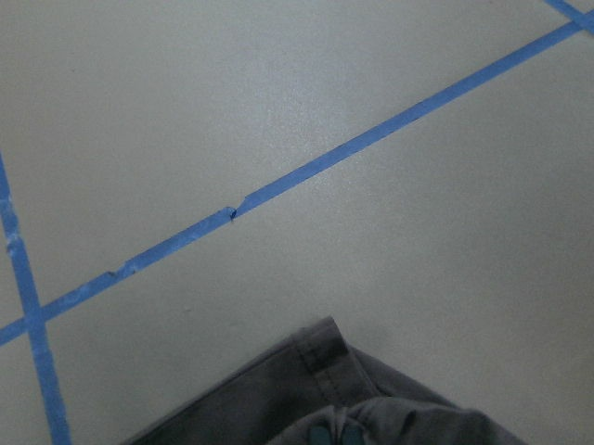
**Estimate the distance from the camera to the point at (x=114, y=377). [cm] Leave out the unit.**
22.1

**Any idea how far the point at (x=250, y=211) is from the point at (x=114, y=377) (cm)? Leave out the unit.**
11.4

**What is the depth value of the point at (x=343, y=61) (cm)? Leave out the unit.**
30.5

**Who is nearer to the camera, the point at (x=332, y=316) or the point at (x=250, y=211)?**
point at (x=332, y=316)

